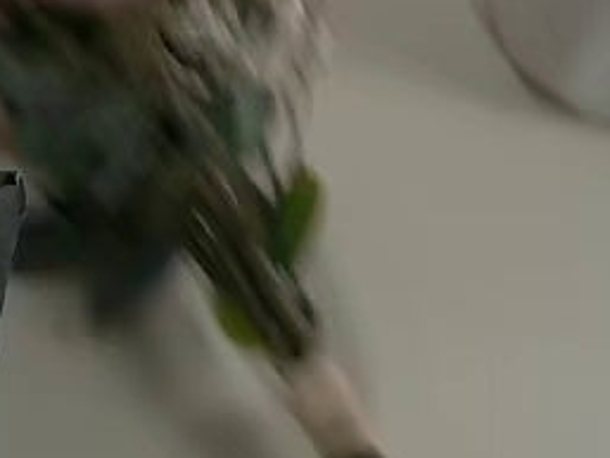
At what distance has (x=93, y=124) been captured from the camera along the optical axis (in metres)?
0.203

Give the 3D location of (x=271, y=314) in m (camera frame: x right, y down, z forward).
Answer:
(-0.007, 0.018, 0.206)

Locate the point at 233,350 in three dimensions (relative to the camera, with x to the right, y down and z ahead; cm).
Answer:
(-1.6, 2.7, 21.3)

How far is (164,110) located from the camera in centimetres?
20.2

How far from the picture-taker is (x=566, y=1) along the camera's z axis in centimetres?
28.2

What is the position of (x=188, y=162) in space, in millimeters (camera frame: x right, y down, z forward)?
(-25, -15, 204)

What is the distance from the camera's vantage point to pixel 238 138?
0.681 feet

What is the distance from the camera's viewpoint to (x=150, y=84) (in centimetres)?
20.1

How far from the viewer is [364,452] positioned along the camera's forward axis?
197 millimetres

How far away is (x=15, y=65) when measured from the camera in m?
0.204

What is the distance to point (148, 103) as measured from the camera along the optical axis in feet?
0.663

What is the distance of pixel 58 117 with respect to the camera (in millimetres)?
204
